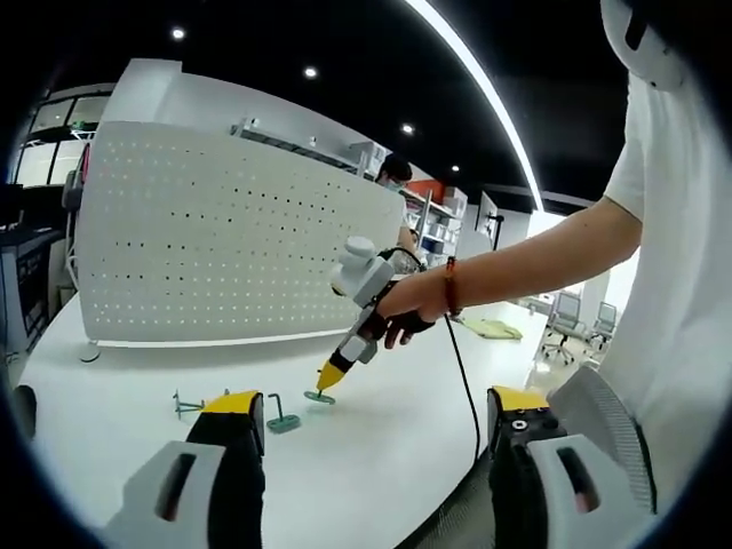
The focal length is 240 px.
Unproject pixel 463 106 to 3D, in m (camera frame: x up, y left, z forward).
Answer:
(2.288, -1.213, 2.431)

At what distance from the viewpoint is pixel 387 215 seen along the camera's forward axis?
0.598 metres

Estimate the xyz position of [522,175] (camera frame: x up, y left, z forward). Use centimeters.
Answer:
(209.7, -301.5, 385.6)

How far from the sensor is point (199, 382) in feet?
0.878

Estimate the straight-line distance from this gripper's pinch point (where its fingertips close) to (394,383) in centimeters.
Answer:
32.6

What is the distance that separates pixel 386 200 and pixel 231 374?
507mm

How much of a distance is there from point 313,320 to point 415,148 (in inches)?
176.86

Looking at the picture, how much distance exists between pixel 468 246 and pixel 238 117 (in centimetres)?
493.8

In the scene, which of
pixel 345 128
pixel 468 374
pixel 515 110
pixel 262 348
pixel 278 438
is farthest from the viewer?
pixel 345 128

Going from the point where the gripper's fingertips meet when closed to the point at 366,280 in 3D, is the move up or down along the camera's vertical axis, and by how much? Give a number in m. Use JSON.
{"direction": "up", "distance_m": 0.049}

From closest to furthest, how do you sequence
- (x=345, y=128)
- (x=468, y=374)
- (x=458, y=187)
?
(x=468, y=374)
(x=345, y=128)
(x=458, y=187)

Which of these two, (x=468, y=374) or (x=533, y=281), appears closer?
(x=533, y=281)

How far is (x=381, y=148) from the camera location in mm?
3040

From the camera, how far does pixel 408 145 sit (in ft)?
13.065

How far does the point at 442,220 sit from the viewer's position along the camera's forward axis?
4835 millimetres

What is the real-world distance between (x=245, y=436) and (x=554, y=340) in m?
4.753

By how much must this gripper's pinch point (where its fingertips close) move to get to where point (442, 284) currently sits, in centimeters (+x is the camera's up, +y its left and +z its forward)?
(4.5, -8.5, 15.3)

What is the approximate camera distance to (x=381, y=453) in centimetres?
24.3

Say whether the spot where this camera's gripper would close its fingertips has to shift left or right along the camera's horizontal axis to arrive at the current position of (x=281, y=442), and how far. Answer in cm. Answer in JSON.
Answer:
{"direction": "left", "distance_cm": 10.4}

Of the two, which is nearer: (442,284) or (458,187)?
(442,284)

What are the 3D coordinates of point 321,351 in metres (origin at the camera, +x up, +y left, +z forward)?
(-0.149, 0.104, 0.480)

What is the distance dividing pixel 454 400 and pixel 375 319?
0.247m

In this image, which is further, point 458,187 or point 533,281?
point 458,187

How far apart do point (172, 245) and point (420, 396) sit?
492 mm

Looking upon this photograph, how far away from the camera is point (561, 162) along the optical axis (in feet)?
8.960

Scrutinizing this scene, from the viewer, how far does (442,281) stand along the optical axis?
27.7 centimetres

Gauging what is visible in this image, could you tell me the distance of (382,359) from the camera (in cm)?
50.1
